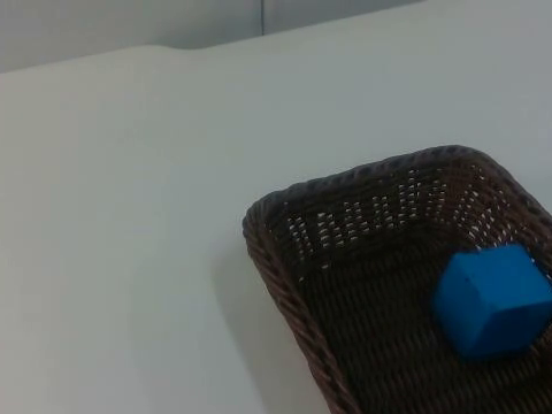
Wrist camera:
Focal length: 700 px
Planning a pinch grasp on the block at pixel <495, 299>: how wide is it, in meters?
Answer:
The block at pixel <495, 299>: about 0.072 m.
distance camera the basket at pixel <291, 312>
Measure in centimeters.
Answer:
42.4 cm.
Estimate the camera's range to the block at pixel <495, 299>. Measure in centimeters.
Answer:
Roughly 43.1 cm from the viewpoint.
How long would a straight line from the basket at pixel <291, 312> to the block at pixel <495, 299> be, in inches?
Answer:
4.9 in or so.
